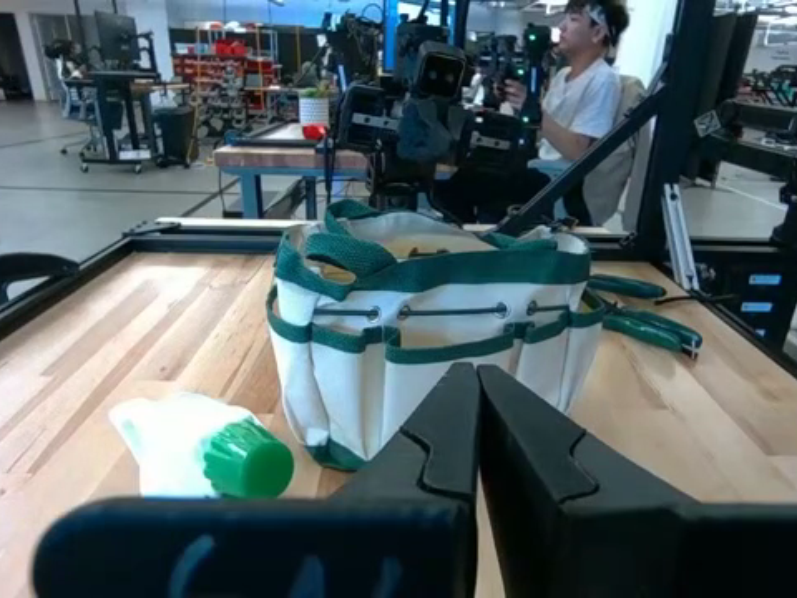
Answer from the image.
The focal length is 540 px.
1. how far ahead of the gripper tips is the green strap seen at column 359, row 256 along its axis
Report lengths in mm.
182 mm.
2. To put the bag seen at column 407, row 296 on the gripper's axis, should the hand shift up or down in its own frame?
Down.
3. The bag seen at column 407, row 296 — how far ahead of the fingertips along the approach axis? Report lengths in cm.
19.2 cm.
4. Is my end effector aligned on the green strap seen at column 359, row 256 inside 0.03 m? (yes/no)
No.
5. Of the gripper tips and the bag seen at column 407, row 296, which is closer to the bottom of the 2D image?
The gripper tips.
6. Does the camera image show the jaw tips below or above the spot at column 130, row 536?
Above.
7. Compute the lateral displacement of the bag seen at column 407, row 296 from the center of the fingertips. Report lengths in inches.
0.9 in to the left.
